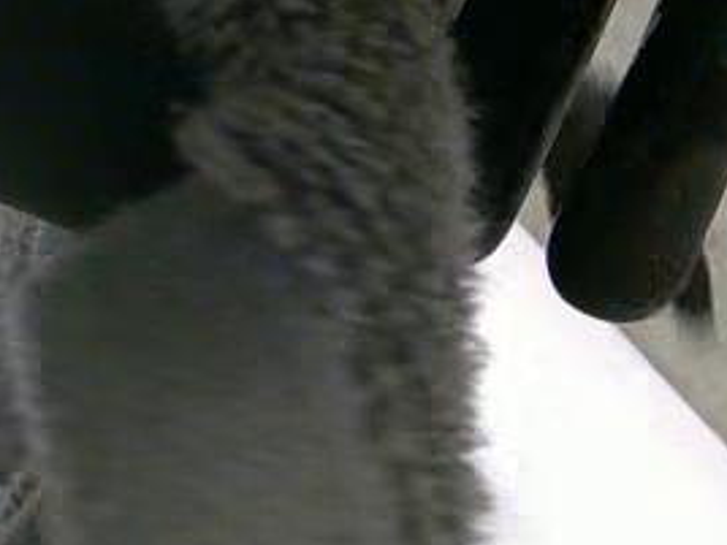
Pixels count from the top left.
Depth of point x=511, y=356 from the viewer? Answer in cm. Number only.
71.7
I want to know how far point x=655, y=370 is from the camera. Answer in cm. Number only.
83.6
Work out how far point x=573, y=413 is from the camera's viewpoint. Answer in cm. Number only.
69.9
